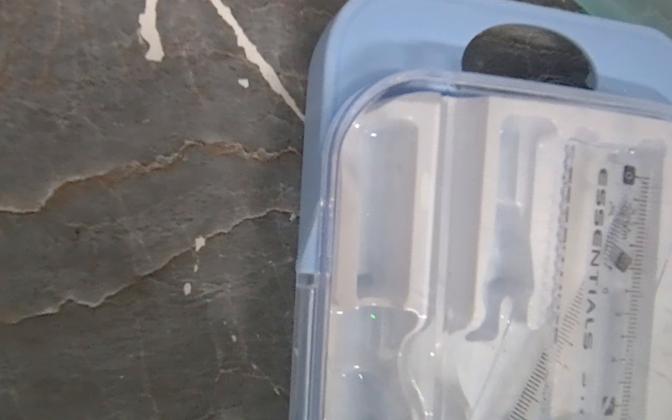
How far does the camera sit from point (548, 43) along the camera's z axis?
0.130 metres

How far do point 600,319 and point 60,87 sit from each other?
5.18 inches

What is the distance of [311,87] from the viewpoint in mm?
106

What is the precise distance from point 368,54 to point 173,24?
43 mm

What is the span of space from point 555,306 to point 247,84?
8.6 centimetres

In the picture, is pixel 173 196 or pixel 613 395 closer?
pixel 173 196

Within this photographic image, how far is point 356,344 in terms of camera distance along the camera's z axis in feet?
0.335

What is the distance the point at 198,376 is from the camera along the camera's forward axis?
107 millimetres

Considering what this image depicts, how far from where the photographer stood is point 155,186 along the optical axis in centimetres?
10.2

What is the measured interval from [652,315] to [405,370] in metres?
0.065

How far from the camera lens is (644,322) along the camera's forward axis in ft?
0.417

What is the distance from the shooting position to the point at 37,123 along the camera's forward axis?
0.305ft

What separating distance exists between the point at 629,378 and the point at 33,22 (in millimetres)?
155

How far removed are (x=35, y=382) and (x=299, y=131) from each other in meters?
0.076

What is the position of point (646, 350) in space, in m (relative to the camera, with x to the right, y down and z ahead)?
(0.074, 0.032, 0.127)

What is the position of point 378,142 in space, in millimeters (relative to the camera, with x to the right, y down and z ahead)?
(8, -13, 103)

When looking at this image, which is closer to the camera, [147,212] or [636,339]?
[147,212]

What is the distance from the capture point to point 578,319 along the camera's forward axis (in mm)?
122

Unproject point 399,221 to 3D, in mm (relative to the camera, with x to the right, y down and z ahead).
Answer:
(13, 2, 105)

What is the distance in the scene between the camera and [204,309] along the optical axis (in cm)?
10.7
